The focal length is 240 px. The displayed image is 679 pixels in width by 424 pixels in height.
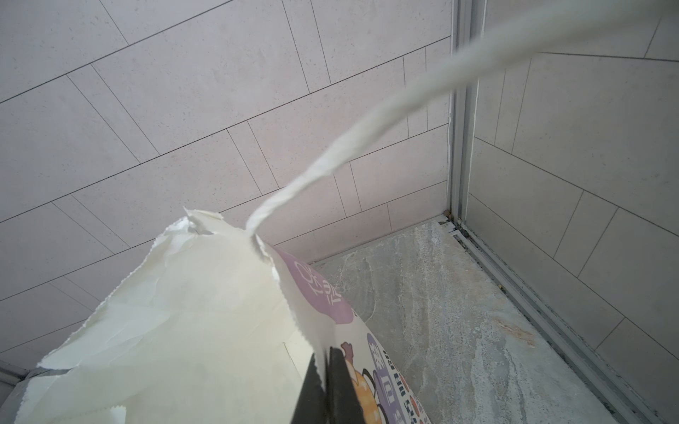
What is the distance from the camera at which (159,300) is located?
14.6 cm

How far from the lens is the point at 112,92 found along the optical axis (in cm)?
34.7

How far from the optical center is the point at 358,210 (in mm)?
547

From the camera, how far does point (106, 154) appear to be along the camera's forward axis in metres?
0.391

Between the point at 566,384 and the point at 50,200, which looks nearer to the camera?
the point at 566,384

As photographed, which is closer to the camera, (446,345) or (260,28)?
(260,28)

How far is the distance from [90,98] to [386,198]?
0.529m

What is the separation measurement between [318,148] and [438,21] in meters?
0.258

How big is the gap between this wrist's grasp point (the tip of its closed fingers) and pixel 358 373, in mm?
20

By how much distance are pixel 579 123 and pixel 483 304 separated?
264 millimetres

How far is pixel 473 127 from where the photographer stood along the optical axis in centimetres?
44.0

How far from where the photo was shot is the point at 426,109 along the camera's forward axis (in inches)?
17.21

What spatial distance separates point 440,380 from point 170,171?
54.3 centimetres

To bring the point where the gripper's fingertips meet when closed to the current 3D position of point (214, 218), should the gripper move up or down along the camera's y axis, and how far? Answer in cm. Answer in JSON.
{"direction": "up", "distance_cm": 5.5}

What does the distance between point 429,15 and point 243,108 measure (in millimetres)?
315

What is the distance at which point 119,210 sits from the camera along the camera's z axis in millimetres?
447

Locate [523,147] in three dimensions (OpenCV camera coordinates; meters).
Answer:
(0.294, -0.113, 0.355)

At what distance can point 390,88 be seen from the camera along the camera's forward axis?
1.340 ft

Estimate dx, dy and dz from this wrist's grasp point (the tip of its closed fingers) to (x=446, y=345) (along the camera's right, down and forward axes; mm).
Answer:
(189, 121, 278)

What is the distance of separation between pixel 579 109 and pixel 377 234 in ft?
1.281

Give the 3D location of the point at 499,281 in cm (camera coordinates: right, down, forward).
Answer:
(31.5, 9.1, 43.5)

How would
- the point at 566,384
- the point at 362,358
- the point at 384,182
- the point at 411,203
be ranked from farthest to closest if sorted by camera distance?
the point at 411,203 > the point at 384,182 > the point at 566,384 > the point at 362,358

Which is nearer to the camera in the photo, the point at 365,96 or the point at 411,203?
the point at 365,96

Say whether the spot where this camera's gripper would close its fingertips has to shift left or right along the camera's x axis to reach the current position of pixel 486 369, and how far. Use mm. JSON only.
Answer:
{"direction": "right", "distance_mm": 228}

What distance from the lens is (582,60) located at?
25.2 centimetres

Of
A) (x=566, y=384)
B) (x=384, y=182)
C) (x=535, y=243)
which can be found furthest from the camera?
(x=384, y=182)

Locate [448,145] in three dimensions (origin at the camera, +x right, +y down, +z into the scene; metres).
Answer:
(0.248, -0.158, 0.487)
